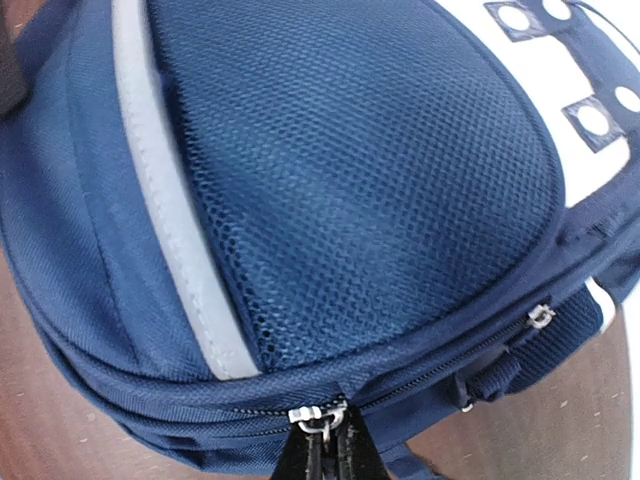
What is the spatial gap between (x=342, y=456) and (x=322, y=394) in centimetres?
1.9

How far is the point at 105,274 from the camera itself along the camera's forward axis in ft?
0.317

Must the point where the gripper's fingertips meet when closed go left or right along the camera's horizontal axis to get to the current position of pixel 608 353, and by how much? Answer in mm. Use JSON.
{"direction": "right", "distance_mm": 360}

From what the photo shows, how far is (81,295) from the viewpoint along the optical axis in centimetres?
9.3

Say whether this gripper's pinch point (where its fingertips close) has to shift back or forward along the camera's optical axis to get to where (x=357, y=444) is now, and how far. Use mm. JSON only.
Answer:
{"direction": "back", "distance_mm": 23}

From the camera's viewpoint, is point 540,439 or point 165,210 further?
point 540,439

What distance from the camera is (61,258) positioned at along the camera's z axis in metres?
0.095

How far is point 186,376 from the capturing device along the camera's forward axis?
84 mm

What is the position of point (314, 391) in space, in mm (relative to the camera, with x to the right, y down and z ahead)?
(-3, 40, 82)

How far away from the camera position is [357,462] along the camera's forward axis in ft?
0.204

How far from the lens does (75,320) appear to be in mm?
89

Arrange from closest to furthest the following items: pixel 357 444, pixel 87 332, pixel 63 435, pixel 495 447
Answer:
pixel 357 444
pixel 87 332
pixel 63 435
pixel 495 447

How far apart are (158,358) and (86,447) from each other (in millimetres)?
202

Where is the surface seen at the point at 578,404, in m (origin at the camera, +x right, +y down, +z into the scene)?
(0.296, 0.194, 0.285)

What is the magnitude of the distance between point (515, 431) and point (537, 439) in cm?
4.3

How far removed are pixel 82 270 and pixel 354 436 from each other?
100mm

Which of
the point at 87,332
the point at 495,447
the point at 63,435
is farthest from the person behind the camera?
the point at 495,447

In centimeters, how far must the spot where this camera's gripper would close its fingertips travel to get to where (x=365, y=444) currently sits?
2.5

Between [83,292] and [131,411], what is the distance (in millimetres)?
43

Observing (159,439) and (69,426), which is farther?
(69,426)

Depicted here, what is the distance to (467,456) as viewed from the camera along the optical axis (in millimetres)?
245

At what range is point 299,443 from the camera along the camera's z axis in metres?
0.070

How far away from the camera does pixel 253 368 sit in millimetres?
82

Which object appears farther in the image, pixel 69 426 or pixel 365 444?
pixel 69 426

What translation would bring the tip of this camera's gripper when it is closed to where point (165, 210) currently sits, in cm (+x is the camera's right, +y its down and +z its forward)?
(-4.8, -6.3, 0.0)

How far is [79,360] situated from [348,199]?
102 mm

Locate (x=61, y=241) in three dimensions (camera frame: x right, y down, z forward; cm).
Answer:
(-9.5, 0.1, 9.7)
